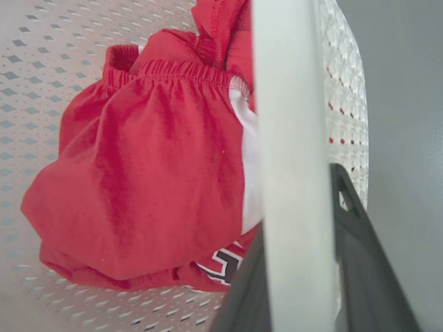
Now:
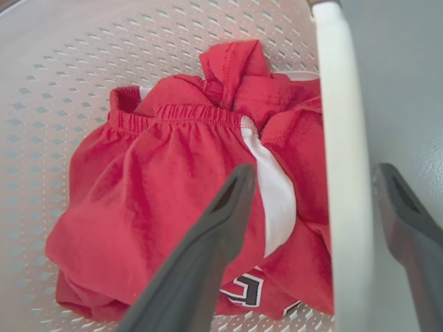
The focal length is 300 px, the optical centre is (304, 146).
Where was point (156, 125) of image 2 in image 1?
[138, 81]
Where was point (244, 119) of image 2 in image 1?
[234, 80]
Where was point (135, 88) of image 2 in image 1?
[133, 47]
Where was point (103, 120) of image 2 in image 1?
[99, 78]
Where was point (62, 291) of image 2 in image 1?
[43, 250]
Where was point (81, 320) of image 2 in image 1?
[65, 281]
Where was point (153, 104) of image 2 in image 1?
[143, 60]
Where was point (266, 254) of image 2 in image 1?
[244, 230]
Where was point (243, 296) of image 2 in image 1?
[222, 274]
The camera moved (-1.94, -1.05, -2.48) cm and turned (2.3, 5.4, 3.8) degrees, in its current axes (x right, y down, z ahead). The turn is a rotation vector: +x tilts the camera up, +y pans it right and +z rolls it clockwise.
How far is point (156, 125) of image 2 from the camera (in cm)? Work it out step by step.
Match in image 1: (138, 81)
Lens distortion: small
With the camera's turn undone = (138, 81) rotated by (-2.3, -5.4, -3.8) degrees = (96, 103)
Shift in x = 96 − 156 = -60 px
Pixels from centre = 96 − 304 = -208 px
Depth = (focal length × move right − pixels from centre × move ahead) / shift = (300 × (-1.94) − (-208) × (-2.48)) / (-60) = (-582 − 515.84) / (-60) = -1097.84 / (-60) = 18.3 cm
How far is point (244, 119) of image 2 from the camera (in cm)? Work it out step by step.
Match in image 1: (234, 80)
Lens distortion: small
With the camera's turn undone = (234, 80) rotated by (-2.3, -5.4, -3.8) degrees = (200, 97)
Shift in x = 200 − 244 = -44 px
Pixels from centre = 200 − 304 = -104 px
Depth = (focal length × move right − pixels from centre × move ahead) / shift = (300 × (-1.94) − (-104) × (-2.48)) / (-44) = (-582 − 257.92) / (-44) = -839.92 / (-44) = 19.1 cm
